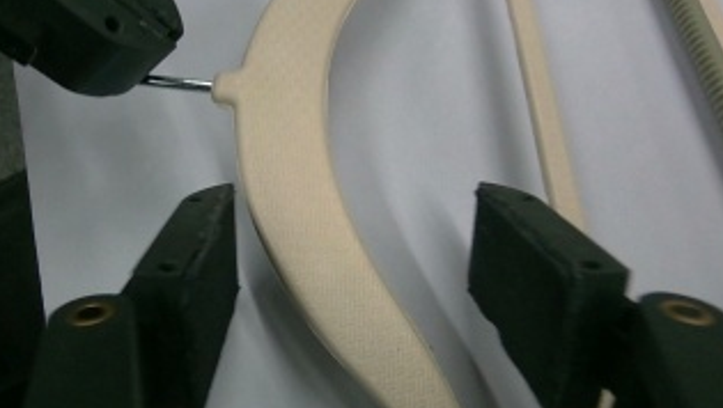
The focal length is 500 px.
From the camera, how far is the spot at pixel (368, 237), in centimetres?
around 11.7 cm
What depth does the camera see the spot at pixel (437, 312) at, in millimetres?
around 109 mm
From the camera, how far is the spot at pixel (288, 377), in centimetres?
around 10.2 cm
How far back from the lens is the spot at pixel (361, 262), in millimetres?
around 94 mm
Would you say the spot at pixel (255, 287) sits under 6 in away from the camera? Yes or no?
yes
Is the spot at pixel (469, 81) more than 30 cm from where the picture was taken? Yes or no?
no
